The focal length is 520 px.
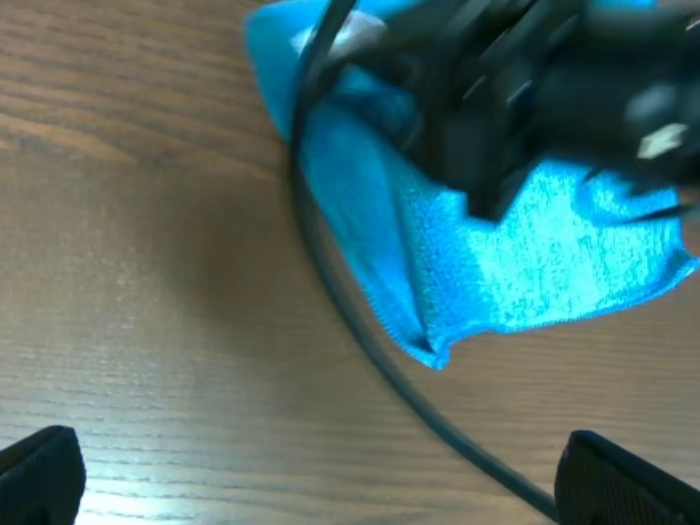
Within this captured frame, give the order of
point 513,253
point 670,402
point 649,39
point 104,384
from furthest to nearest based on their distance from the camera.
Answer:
point 670,402 > point 513,253 > point 104,384 > point 649,39

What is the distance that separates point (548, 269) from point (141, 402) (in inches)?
9.69

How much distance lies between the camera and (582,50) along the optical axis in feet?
0.53

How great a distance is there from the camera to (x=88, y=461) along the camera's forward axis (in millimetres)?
239

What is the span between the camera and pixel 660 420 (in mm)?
340

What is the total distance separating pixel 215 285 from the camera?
27.0 centimetres

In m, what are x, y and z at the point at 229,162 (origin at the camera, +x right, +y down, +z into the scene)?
(-0.066, -0.055, 0.284)

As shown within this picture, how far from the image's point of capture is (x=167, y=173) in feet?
0.89

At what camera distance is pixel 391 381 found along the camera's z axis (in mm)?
291

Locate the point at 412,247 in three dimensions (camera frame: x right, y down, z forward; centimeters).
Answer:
(3.5, -0.8, 29.9)

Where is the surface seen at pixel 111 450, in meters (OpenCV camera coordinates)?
(-0.116, 0.092, 0.243)

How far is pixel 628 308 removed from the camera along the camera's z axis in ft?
1.14

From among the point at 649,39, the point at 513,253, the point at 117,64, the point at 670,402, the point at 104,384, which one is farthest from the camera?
the point at 670,402

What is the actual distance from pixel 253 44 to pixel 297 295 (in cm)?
14.6

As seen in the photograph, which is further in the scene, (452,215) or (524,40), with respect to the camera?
(452,215)

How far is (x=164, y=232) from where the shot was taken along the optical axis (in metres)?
0.27

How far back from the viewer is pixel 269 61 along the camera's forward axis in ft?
0.96

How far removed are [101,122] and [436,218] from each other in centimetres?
19.1

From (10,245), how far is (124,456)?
118mm

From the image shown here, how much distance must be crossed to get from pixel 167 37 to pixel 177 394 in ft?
0.64

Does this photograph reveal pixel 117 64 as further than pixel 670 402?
No

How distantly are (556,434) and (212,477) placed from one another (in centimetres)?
20.2
